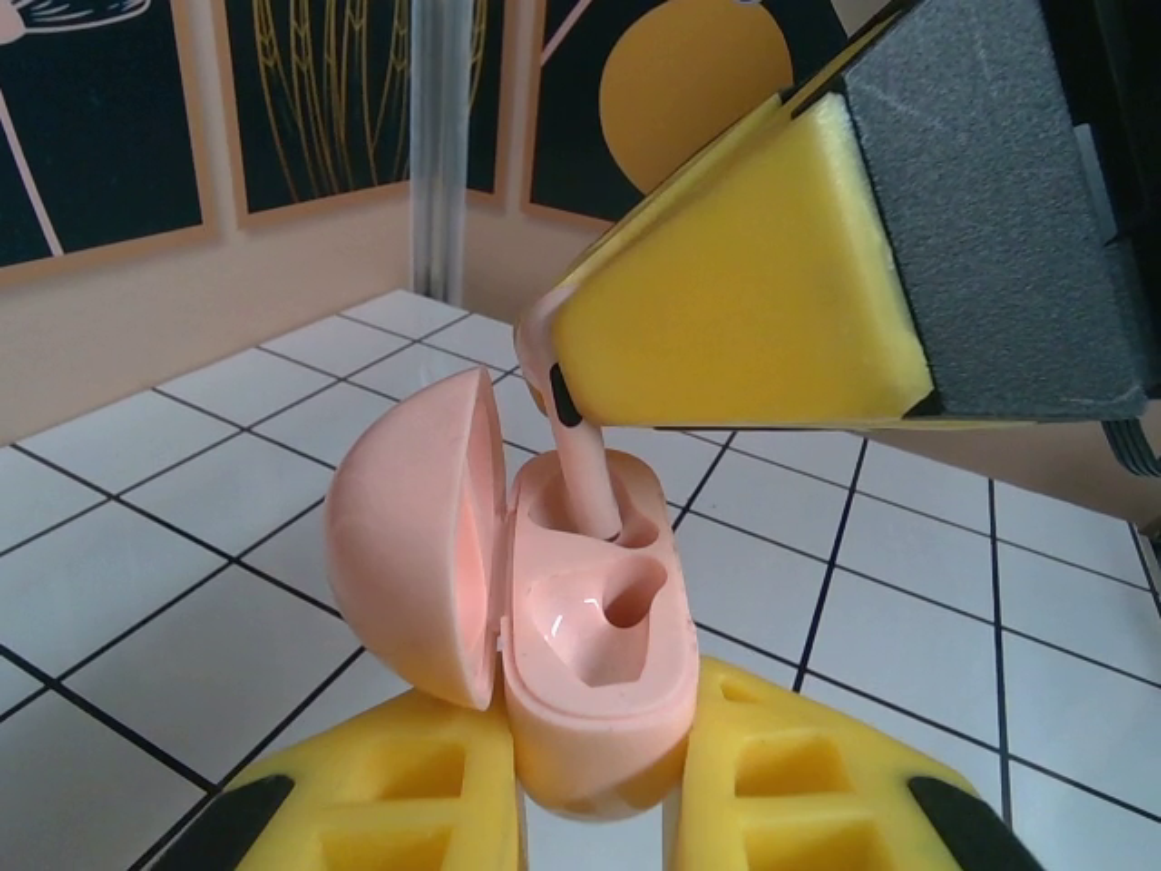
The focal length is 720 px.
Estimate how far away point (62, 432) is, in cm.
47.7
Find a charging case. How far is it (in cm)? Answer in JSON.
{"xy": [454, 570], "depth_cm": 6.2}
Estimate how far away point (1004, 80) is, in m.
0.07
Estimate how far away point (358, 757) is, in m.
0.07
